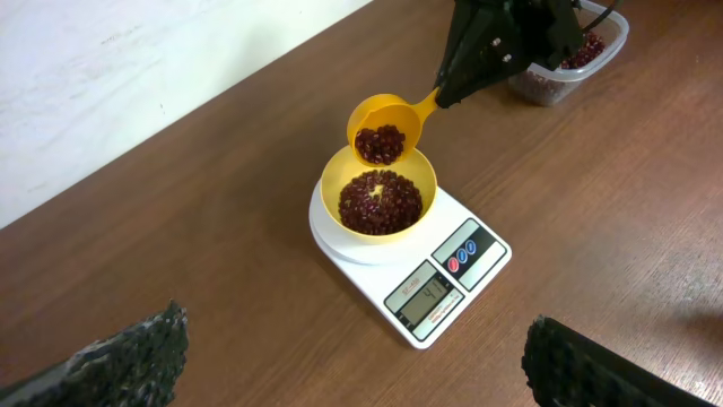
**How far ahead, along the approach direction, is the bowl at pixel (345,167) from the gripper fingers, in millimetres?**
319 mm forward.

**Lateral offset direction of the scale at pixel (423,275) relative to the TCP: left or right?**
Looks like right.

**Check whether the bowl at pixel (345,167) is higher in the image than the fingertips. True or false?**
True.

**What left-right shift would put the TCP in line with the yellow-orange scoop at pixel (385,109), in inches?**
0.7 in right, more or less.

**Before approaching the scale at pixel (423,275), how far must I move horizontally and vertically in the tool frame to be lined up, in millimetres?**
Move the gripper 64 mm right and 167 mm down.

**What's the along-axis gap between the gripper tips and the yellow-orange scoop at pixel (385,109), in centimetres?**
23.0 cm.

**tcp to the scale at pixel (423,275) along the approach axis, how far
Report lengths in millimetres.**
247 mm from the fingertips.

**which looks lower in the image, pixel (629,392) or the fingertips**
Pixel (629,392) is lower in the image.

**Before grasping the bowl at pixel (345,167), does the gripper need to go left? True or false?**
true

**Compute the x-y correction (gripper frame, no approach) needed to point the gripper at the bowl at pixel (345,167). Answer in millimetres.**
To center the bowl at pixel (345,167) on the tool axis, the gripper moves 20 mm left and 73 mm down.

